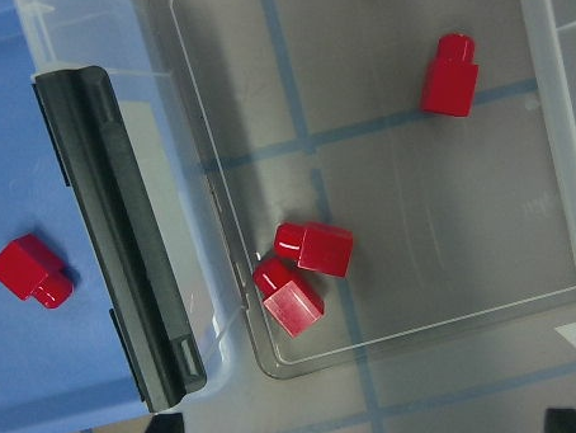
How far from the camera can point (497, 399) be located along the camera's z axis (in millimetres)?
485

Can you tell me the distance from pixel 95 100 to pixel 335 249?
212mm

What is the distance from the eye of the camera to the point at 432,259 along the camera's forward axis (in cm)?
46.5

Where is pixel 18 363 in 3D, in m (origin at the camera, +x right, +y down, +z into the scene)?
(-0.221, 0.121, 0.494)

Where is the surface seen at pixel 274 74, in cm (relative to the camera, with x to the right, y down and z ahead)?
(-1.0, -10.8, 44.4)

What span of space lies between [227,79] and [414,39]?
144 mm

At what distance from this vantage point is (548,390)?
0.48 meters

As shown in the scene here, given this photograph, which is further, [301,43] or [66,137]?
[301,43]

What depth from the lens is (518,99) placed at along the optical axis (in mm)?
439

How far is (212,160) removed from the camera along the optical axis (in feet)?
1.50

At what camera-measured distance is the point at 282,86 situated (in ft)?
1.46

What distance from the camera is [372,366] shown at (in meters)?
0.48

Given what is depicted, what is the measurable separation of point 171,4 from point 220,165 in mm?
124

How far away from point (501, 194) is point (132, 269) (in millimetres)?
298

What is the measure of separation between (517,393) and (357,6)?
1.108 ft

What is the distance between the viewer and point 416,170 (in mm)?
453

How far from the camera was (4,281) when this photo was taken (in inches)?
18.02

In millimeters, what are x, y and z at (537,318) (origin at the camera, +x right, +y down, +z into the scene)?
(203, 83, 470)

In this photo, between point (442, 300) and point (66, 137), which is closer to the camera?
point (66, 137)

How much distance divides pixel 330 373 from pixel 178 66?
27.2 centimetres

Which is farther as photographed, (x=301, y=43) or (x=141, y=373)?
(x=301, y=43)
